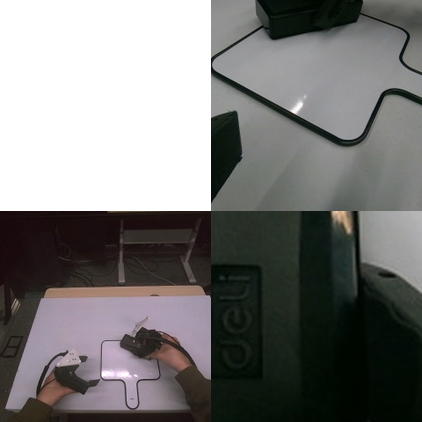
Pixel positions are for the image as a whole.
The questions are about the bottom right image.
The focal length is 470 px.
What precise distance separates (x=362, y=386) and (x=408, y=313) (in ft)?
0.049

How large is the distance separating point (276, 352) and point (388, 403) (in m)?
0.018

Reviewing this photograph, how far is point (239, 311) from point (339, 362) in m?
0.018

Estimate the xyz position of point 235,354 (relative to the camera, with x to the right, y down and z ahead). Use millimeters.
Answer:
(-13, 6, 76)

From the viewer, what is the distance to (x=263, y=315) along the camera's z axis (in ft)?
0.254

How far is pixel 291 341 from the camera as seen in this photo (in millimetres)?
79

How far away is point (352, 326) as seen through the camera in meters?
0.083

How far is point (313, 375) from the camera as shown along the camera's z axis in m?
0.080

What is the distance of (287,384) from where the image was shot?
0.078 metres

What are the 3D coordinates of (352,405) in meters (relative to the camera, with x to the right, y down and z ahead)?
(0.005, 0.014, 0.082)

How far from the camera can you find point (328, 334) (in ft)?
0.266

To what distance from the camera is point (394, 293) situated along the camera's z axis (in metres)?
0.084

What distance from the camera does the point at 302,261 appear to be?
3.14 inches

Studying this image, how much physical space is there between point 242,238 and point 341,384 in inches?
1.12
